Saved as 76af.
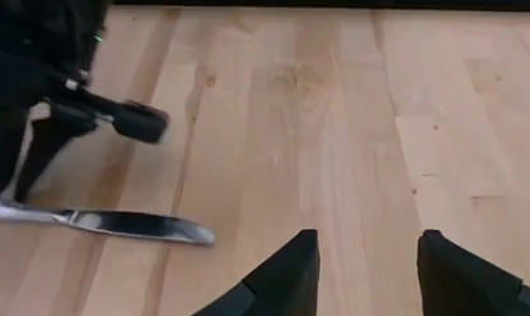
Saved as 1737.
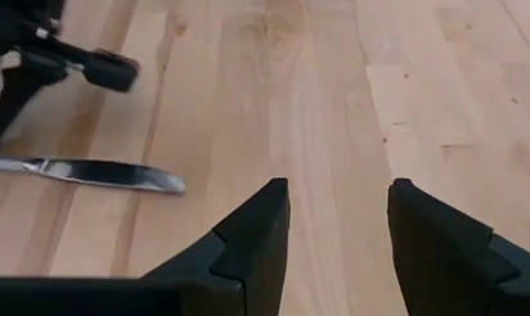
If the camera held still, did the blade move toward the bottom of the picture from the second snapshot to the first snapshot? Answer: Yes.
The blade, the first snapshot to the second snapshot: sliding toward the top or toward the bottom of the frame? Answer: Toward the top.
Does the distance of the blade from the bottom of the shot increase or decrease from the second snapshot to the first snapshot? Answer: Decrease.
